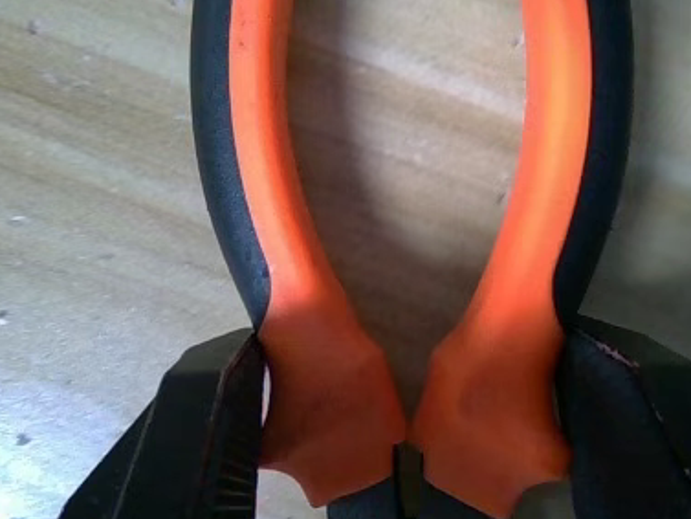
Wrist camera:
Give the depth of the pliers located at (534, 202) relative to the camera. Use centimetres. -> 9.0 centimetres
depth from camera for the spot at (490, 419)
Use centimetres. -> 8.7 centimetres
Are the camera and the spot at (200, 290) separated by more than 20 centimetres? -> nope
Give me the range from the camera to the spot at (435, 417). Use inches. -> 3.5 inches
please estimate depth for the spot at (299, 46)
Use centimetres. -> 11.1 centimetres
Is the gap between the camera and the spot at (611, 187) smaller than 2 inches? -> nope
